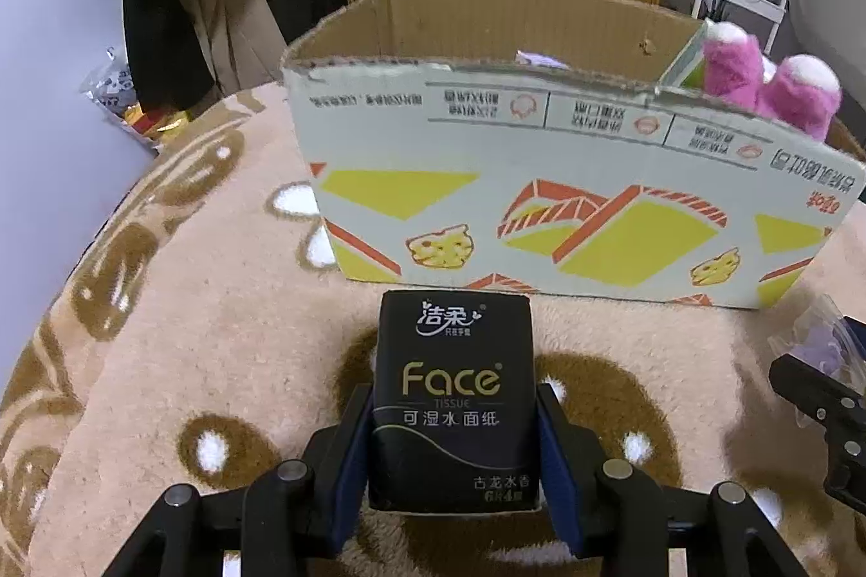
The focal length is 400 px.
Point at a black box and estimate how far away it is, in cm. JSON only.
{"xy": [453, 437], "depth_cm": 9.9}
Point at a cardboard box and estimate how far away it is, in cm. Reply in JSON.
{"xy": [460, 167], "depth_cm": 12.7}
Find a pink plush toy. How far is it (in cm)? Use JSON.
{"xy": [733, 71], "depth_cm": 10.8}
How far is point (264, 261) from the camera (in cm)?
19.9
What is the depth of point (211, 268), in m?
0.200
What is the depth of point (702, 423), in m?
0.149
